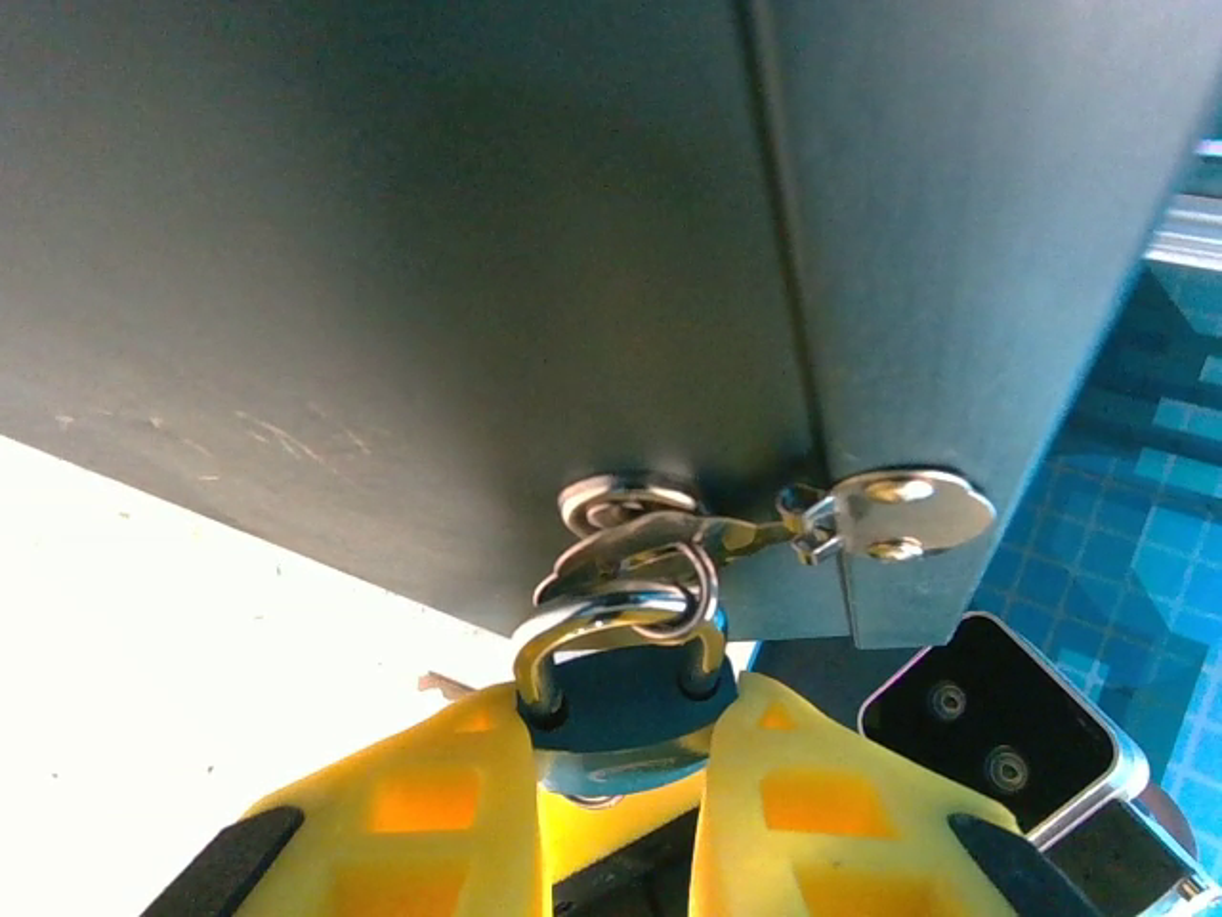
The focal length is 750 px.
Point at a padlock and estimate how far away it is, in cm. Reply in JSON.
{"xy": [621, 717], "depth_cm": 8.0}
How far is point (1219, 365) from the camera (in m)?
0.58
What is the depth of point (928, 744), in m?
0.17
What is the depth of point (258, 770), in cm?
17.1
